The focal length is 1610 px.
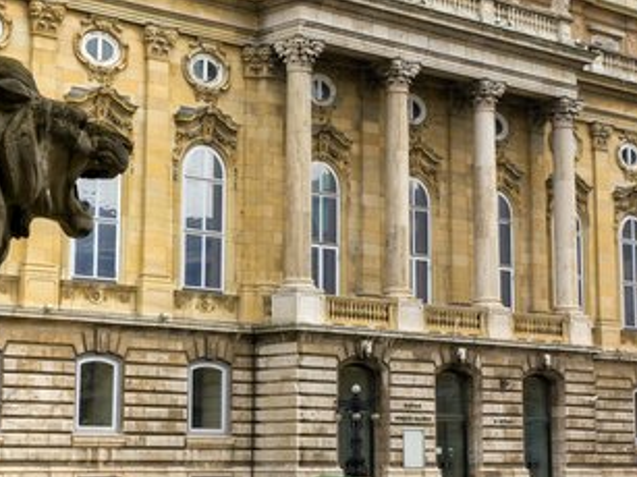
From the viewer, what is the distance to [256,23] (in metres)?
41.4

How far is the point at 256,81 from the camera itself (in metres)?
41.4

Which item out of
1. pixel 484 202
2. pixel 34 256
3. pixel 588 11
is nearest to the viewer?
pixel 34 256

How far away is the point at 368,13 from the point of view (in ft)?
137

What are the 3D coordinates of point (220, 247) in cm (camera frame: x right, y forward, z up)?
(-246, 4060, -23)

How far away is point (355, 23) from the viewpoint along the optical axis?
1635 inches

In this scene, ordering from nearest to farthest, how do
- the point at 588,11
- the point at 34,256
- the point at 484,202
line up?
the point at 34,256, the point at 484,202, the point at 588,11

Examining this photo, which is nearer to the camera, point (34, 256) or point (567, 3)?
point (34, 256)

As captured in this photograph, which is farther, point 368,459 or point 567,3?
point 567,3

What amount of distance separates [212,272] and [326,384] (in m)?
3.99

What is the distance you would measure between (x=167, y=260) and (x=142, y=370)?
2734mm

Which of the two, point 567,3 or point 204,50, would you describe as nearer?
point 204,50

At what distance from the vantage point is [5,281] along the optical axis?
118ft

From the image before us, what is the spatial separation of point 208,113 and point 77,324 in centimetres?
665

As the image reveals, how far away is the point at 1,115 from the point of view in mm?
7584

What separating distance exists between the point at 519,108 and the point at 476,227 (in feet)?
16.0

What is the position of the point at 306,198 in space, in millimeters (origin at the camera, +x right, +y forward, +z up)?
(-313, 40452, 1018)

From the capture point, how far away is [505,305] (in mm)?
46632

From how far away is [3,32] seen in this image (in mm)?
36650

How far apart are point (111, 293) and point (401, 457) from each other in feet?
28.6

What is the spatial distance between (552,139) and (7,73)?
1609 inches

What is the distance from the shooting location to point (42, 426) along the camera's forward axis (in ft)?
119

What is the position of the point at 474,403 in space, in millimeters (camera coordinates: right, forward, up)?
(4168, 43577, -4406)
